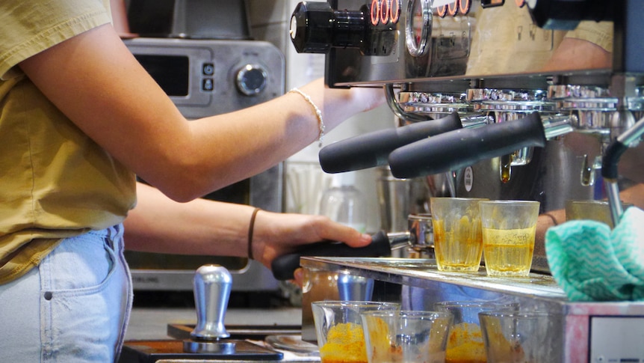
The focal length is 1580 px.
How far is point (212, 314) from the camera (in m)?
1.933
